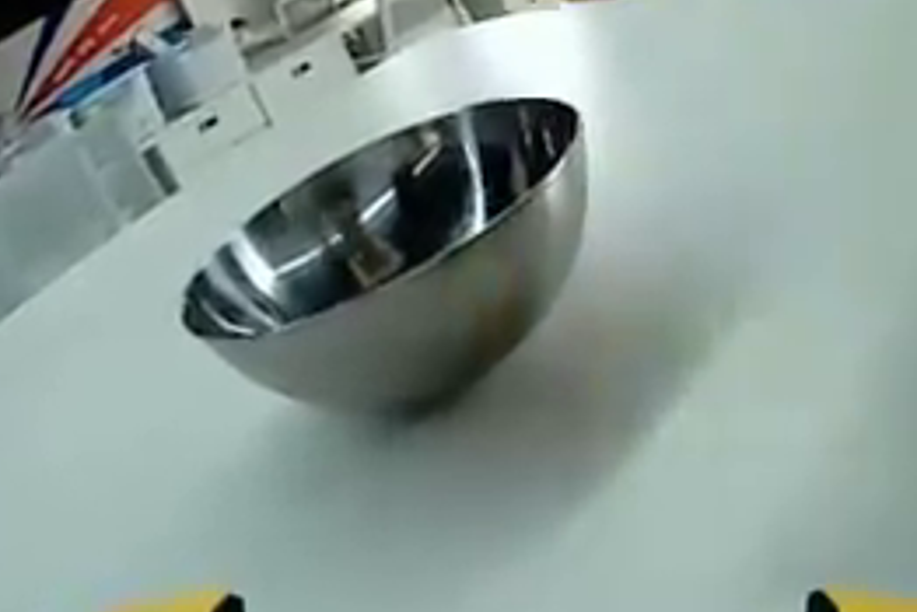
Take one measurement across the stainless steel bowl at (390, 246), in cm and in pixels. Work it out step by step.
Actual size ≈ 16.3 cm
Edge pixels: (243, 377), (587, 148)
Size in the image = √((587 − 243)² + (377 − 148)²) = 413 px
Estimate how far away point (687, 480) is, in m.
0.24
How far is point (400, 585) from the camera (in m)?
0.25
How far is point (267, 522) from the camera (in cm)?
30.3
